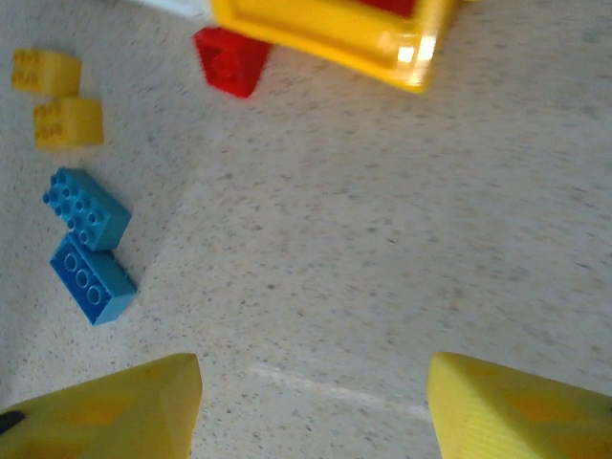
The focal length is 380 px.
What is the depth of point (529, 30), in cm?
17.0
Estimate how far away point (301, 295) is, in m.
0.221
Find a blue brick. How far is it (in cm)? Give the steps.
Position in the image: (94, 215)
Edges: (52, 177), (119, 240)
Size in pixels = √((119 − 52)² + (240 − 177)²) = 92 px
Real size ≈ 6.7 cm
Distance = focal length × real size ÷ size in pixels = 380 × 6.7 ÷ 92 = 27.7 cm
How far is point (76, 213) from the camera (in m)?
0.267
